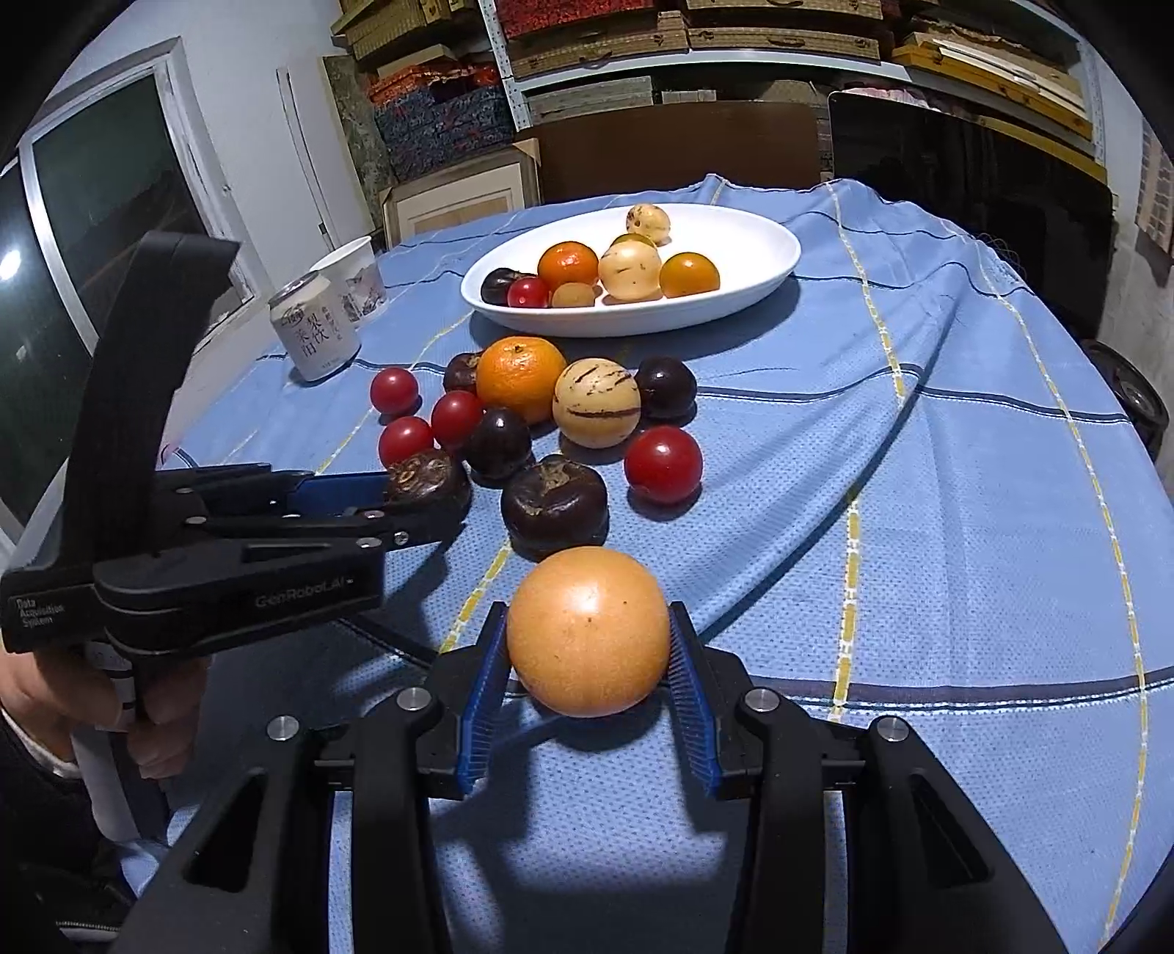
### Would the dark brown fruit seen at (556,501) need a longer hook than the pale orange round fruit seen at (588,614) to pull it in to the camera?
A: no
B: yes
B

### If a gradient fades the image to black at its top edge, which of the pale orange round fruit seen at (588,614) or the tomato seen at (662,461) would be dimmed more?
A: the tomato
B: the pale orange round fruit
A

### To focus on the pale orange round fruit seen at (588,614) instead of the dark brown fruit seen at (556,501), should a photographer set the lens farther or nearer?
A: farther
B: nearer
B

